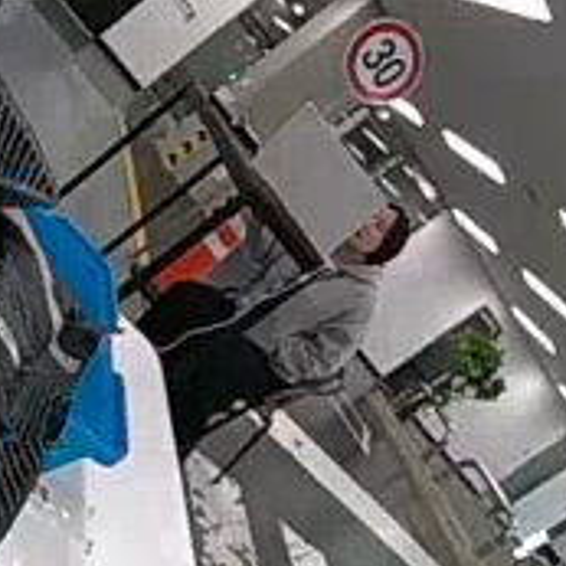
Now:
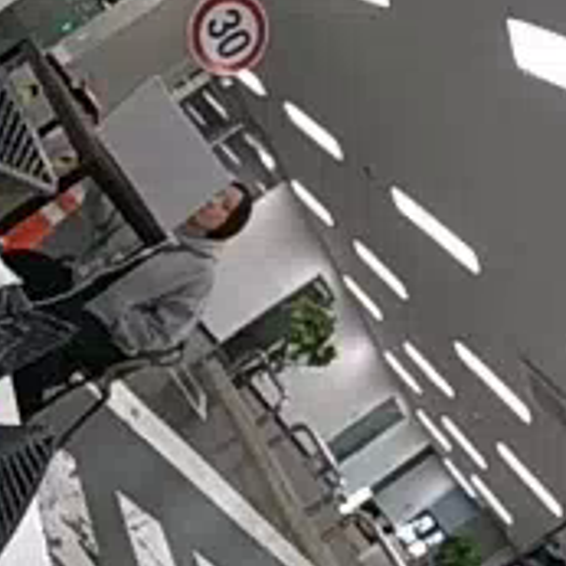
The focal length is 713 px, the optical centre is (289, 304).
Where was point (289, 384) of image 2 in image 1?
[455, 418]
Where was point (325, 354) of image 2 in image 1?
[493, 387]
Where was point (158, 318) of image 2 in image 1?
[318, 345]
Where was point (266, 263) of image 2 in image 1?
[429, 294]
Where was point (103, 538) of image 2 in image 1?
out of view
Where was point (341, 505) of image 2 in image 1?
[515, 548]
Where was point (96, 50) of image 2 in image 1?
[258, 93]
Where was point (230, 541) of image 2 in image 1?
out of view
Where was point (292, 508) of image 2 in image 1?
[461, 548]
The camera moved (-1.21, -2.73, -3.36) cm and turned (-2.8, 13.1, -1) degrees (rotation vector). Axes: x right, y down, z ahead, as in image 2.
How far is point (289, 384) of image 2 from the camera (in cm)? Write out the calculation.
Same point in image 1: (455, 418)
Lens distortion: small
Without the rotation = (455, 418) rotated by (2.8, -13.1, 1) degrees = (287, 381)
Disparity in y = 381 - 384 = -3 px, too small to triangulate
Depth by eye: about 824.0 cm
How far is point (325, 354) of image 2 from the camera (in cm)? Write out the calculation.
Same point in image 1: (493, 387)
Lens distortion: small
Without the rotation = (493, 387) rotated by (2.8, -13.1, 1) degrees = (323, 351)
Disparity in y = 351 - 354 = -3 px, too small to triangulate
Depth by eye: about 823.7 cm
